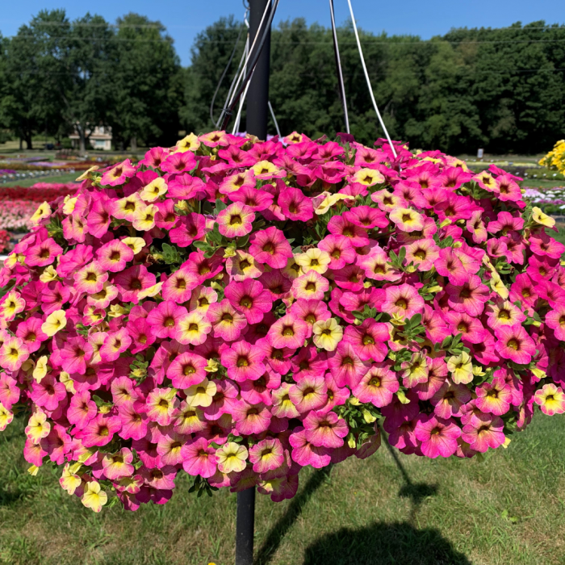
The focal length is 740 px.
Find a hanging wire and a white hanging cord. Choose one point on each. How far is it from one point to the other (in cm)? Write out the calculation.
Hanging wire: pixel (246, 89), depth ≈ 96.8 cm
White hanging cord: pixel (239, 68), depth ≈ 108.3 cm
Difference in the image plane ≈ 6.3 cm
Depth difference = 108.3 − 96.8 = 11.5 cm
Straight-line distance = √(difference in the image plane² + depth difference²) = √(6.3² + 11.5²) = 13.1 cm
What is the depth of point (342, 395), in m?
0.774
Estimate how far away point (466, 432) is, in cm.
80.5
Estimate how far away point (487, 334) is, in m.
0.801
